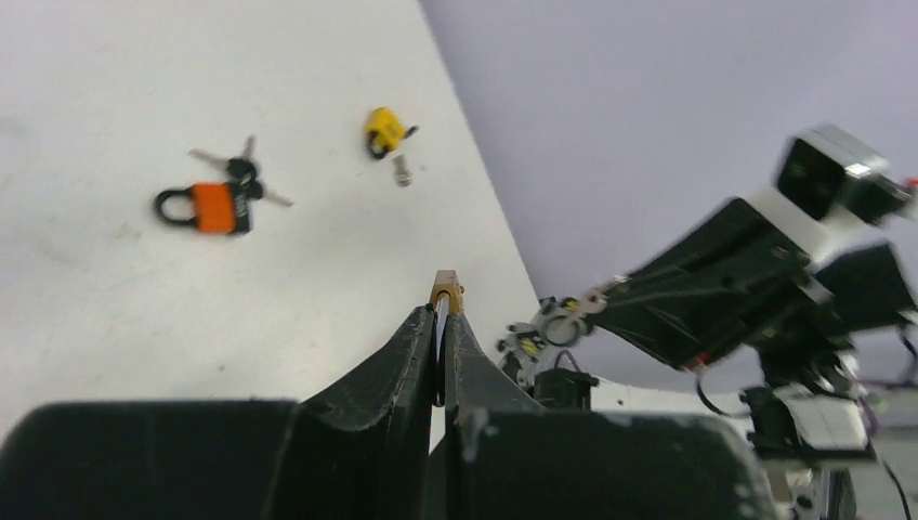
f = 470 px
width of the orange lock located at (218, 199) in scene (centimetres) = 4.2
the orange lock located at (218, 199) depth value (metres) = 0.397
